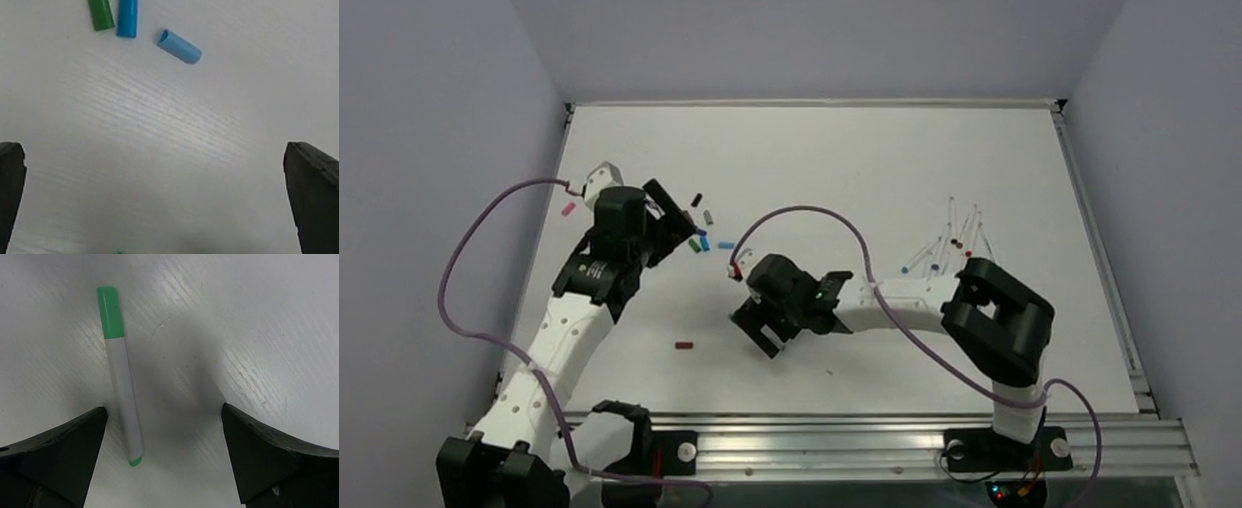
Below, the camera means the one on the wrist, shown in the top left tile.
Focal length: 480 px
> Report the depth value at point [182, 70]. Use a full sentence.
The range from the camera to point [182, 70] is 13.2 inches.
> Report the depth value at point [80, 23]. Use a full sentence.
The range from the camera to point [80, 23] is 11.7 inches.
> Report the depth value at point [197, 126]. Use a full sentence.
The range from the camera to point [197, 126] is 13.6 inches.
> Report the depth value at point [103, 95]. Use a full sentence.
The range from the camera to point [103, 95] is 12.2 inches.
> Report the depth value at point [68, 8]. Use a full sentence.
The range from the camera to point [68, 8] is 11.5 inches.
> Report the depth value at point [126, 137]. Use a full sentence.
The range from the camera to point [126, 137] is 12.6 inches.
